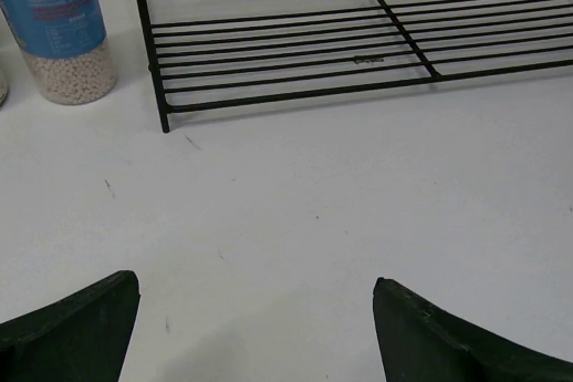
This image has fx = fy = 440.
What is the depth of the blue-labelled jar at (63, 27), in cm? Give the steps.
Actual size ≈ 5.8 cm
Edge pixels: (16, 41), (102, 17)
Size in the image = √((102 − 16)² + (41 − 17)²) = 89 px
Depth = focal length × actual size ÷ size in the image = 440 × 5.8 ÷ 89 = 28.7 cm
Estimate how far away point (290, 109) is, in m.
0.327
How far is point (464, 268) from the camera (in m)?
0.259
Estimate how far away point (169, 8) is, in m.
0.391
